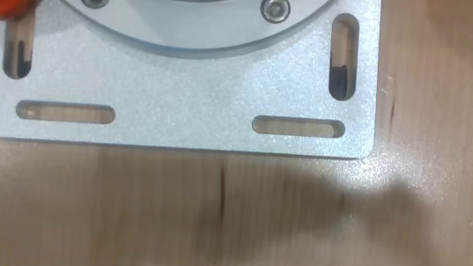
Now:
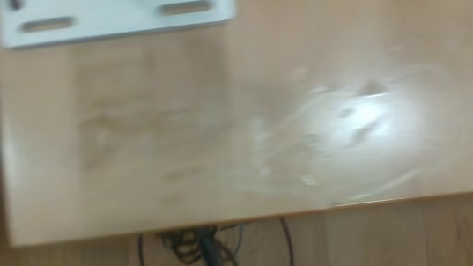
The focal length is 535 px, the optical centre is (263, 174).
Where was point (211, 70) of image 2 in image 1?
[313, 229]
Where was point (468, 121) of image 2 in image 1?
out of view
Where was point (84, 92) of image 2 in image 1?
[100, 227]
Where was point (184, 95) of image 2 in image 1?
[262, 260]
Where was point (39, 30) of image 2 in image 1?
[47, 116]
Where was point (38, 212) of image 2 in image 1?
out of view
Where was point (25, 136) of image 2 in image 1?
out of view
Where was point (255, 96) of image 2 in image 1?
out of view
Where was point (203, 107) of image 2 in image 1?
out of view
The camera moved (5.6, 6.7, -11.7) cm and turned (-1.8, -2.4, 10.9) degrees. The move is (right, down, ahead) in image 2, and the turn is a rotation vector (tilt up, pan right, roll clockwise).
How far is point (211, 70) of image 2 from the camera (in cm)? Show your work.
Match in image 1: (313, 229)
Lens distortion: small
With the camera's turn undone = (313, 229) rotated by (1.8, 2.4, -10.9) degrees = (343, 200)
Shift in x = 343 - 211 = 132 px
Pixels from centre = 343 - 263 = 80 px
Depth = (focal length · move right - pixels from centre · move ahead) / shift = (535 · 5.6 - 80 · (-11.7)) / 132 = (2996 - (-936)) / 132 = 3932 / 132 = 29.8 cm
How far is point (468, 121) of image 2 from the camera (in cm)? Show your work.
Match in image 1: out of view, so can't triangulate
Estimated depth ≈ 30.5 cm
